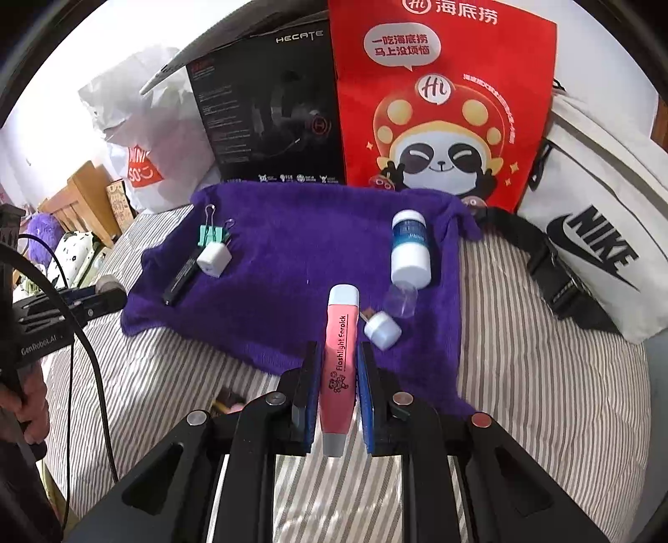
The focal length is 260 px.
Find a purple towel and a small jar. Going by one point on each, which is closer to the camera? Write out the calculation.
Purple towel: pixel (300, 240), depth ≈ 28.5 cm
Small jar: pixel (411, 265), depth ≈ 20.7 cm
Depths: 20.7 < 28.5
Closer: small jar
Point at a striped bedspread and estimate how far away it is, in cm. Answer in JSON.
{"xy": [532, 381], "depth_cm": 16.7}
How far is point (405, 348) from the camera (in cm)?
20.0
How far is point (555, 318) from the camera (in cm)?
19.9
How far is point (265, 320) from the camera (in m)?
0.228
